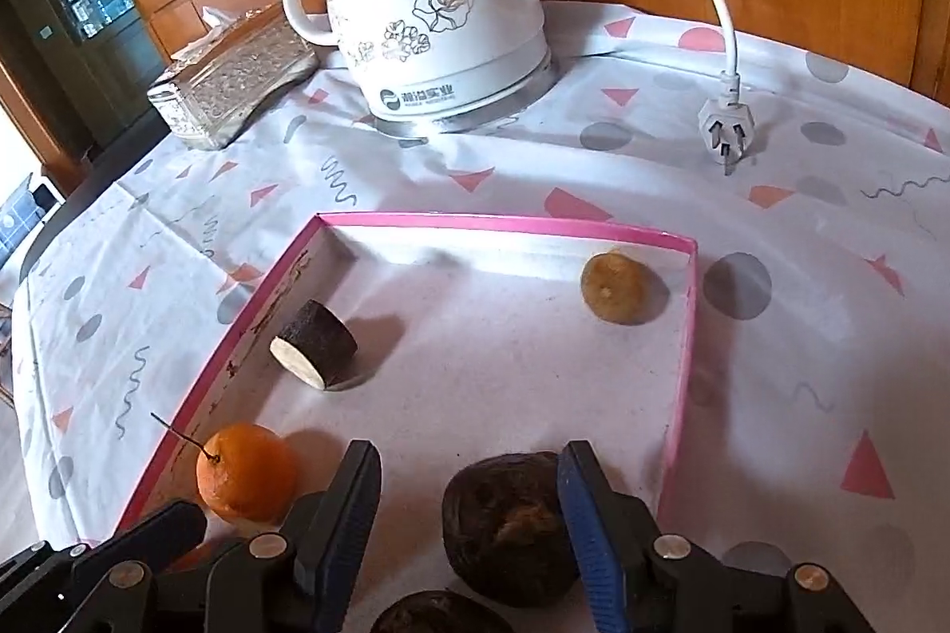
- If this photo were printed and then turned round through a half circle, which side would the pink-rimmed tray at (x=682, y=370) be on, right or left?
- Left
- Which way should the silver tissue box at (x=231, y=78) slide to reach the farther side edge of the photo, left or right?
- Right
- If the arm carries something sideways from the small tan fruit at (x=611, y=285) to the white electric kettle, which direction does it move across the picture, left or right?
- Left
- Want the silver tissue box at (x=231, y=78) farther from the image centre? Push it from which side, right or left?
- Right
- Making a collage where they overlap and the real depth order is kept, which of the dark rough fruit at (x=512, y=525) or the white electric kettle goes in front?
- The dark rough fruit
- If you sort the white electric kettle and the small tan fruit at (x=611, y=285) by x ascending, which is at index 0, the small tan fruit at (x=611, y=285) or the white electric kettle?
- The white electric kettle
